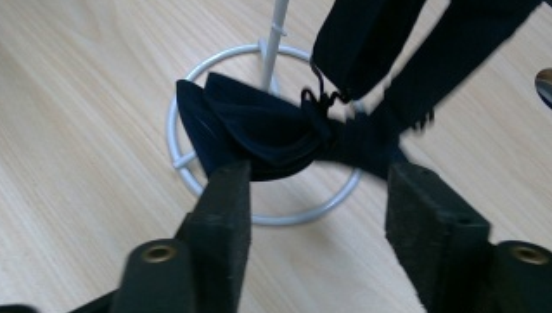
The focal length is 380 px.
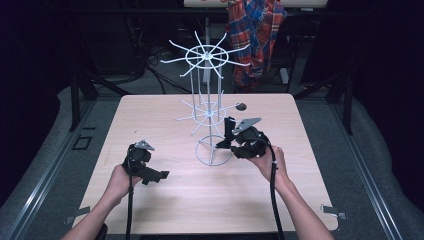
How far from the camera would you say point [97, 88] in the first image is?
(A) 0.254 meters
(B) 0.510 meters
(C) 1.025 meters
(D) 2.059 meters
(A)
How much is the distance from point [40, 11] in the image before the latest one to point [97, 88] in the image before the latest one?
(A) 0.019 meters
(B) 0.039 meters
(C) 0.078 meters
(C)
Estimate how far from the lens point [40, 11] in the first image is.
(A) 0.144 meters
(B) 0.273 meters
(B)
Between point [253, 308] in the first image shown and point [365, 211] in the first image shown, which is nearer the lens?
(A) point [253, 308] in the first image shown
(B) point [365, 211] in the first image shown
(A)
